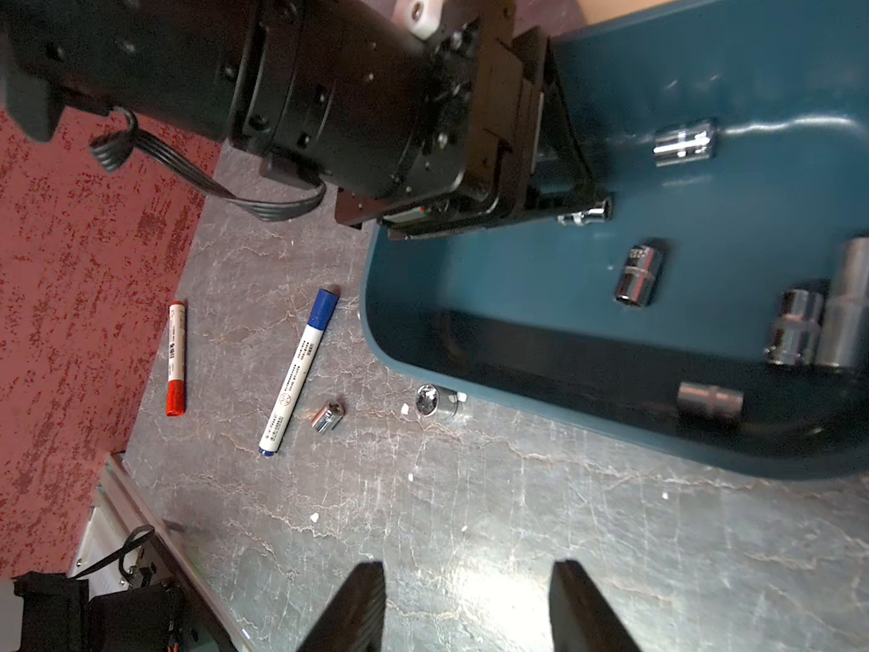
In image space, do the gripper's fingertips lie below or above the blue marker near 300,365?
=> Below.
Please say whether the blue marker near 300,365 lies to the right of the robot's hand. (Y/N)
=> N.
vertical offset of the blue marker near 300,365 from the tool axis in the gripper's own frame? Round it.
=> 9 centimeters down.
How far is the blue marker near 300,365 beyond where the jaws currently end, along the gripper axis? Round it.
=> 26 centimeters.
